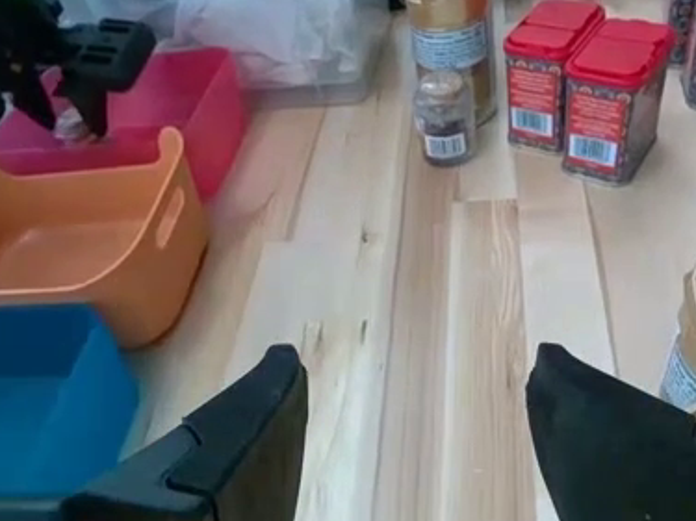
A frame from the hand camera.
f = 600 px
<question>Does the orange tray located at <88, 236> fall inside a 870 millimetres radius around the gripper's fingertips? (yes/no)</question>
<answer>Yes</answer>
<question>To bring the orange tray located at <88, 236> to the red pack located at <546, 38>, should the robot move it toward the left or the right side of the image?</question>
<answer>Right</answer>
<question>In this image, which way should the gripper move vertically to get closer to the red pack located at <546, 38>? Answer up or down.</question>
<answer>Up</answer>
